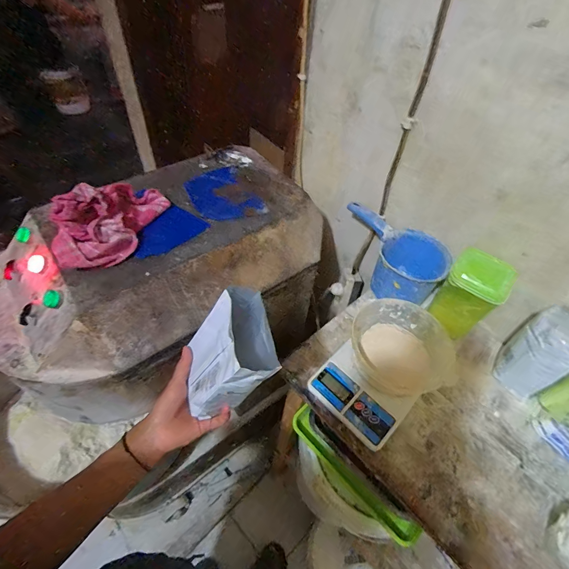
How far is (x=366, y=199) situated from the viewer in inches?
30.21

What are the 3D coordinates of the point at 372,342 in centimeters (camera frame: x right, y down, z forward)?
(16.5, 10.8, 61.6)

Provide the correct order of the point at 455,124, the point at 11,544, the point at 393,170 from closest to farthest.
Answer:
the point at 11,544 → the point at 455,124 → the point at 393,170

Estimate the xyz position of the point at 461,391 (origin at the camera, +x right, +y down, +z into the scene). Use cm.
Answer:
(32.4, 19.6, 60.6)

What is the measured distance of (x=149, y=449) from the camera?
42.1 centimetres

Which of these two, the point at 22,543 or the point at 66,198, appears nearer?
the point at 22,543

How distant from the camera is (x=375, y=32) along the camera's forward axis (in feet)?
1.826

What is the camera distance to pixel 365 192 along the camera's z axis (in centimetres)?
76.4

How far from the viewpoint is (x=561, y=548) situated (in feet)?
1.464

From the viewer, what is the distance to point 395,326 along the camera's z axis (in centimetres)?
63.6

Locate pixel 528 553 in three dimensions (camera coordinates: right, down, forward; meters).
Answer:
(0.344, 0.380, 0.467)

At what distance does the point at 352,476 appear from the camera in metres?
0.624

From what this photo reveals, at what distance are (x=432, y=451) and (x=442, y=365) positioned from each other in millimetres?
142

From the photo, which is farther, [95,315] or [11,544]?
[95,315]

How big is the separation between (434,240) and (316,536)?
3.013 ft

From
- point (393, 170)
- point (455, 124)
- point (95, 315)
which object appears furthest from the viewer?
point (393, 170)

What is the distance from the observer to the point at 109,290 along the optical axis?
0.502m

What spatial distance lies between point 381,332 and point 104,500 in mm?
492

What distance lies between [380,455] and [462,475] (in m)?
0.132

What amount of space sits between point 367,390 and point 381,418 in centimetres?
4.9

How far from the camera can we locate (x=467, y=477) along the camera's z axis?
516mm

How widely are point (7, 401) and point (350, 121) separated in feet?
3.313

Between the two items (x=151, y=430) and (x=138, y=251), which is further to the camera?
(x=138, y=251)
